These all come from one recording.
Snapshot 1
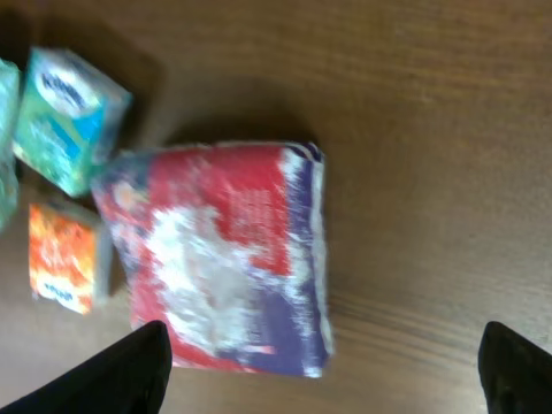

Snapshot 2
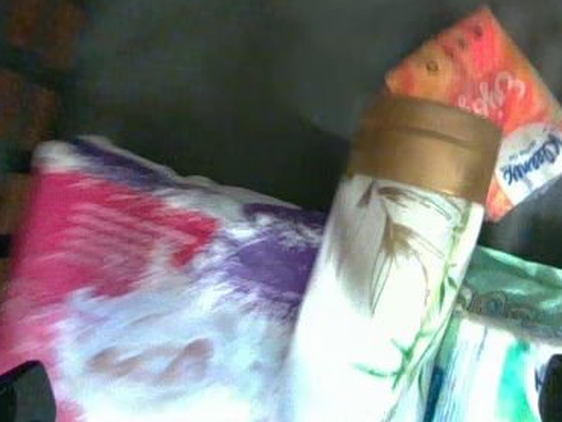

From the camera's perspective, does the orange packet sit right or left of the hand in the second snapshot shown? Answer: right
